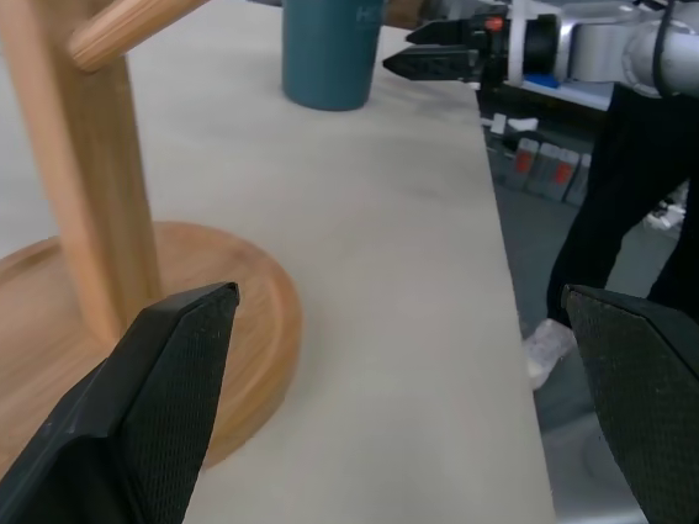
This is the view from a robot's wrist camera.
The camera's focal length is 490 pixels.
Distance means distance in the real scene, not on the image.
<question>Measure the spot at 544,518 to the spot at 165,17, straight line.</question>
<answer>Around 18 cm.</answer>
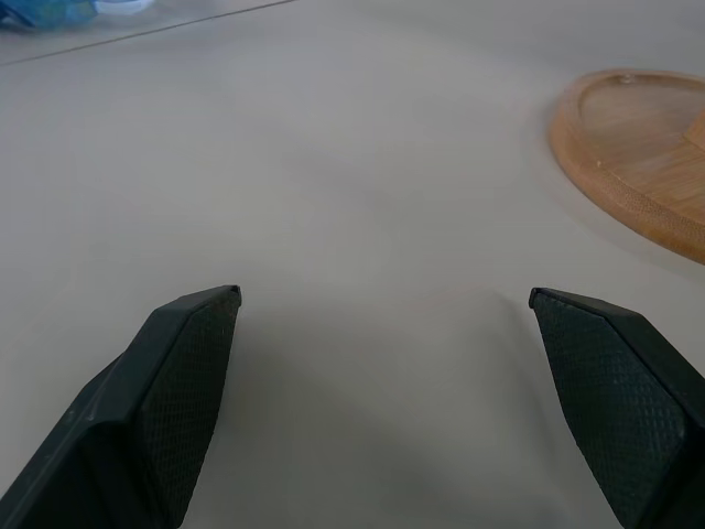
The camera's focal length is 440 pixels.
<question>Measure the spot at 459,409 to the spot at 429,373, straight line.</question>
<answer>Around 1 cm.</answer>
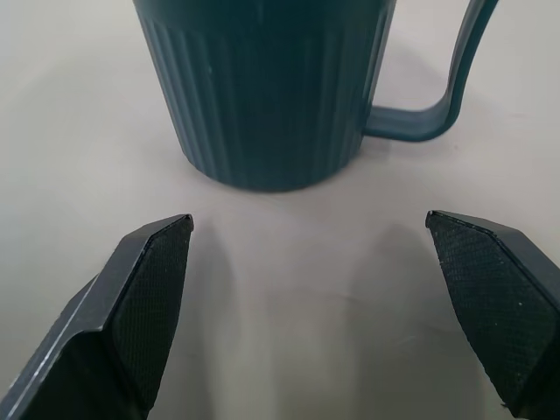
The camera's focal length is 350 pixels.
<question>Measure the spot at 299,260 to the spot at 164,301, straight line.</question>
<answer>Around 5 cm.</answer>
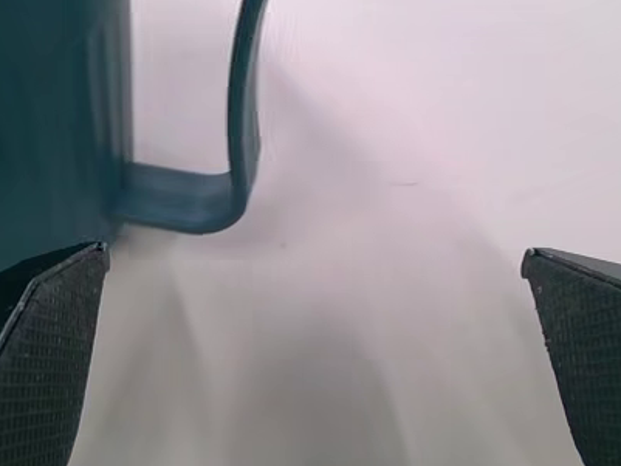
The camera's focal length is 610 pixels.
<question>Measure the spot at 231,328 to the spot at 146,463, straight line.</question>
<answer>Around 3 cm.</answer>
